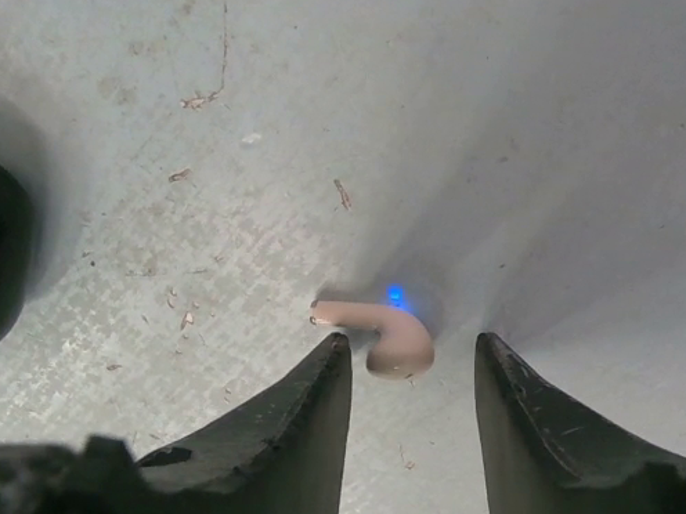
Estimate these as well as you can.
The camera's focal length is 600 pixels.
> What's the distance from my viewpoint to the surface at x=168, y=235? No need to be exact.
~6 in
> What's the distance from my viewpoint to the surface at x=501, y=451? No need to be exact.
~4 in
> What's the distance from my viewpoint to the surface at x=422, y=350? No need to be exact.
~6 in
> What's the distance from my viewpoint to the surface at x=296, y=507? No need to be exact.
~3 in
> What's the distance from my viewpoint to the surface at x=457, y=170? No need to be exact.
~5 in
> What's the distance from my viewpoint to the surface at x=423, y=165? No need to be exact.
~5 in
